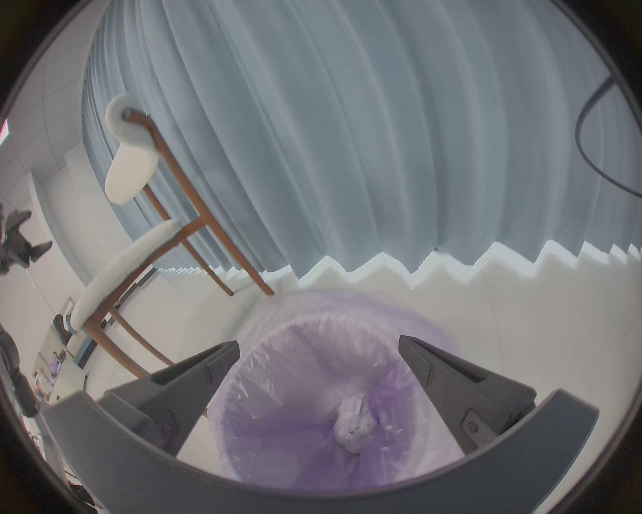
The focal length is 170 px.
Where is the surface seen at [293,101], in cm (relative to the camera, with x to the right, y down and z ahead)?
(-5.9, -34.2, 29.6)

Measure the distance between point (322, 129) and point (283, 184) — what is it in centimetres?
21.5

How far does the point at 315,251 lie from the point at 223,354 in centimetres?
58.0

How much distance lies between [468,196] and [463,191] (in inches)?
0.58

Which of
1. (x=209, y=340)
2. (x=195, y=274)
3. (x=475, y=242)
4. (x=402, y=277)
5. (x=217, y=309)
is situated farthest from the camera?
(x=195, y=274)

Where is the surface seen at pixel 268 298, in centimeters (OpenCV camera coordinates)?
(-20.0, 15.5, 64.6)

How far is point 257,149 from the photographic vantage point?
0.429 metres

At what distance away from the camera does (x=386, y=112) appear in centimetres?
23.8

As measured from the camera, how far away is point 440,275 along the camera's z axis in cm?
43.0

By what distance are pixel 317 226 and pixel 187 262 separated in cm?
135.4

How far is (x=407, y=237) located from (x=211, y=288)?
3.322 ft

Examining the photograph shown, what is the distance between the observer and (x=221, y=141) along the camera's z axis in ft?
1.235

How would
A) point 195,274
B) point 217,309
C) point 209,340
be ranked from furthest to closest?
point 195,274
point 217,309
point 209,340

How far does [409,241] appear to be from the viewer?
41.2cm

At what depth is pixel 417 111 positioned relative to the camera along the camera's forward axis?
25.0 cm

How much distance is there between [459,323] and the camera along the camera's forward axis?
31.5 cm

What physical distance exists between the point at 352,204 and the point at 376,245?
0.168 m

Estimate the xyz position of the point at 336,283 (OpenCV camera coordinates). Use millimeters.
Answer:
(54, 83, 575)

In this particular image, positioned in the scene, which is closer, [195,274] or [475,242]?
[475,242]

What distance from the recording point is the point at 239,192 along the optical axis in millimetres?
550

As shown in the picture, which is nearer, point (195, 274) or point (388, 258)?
point (388, 258)

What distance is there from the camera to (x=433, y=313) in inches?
14.30

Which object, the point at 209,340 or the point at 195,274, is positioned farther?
the point at 195,274
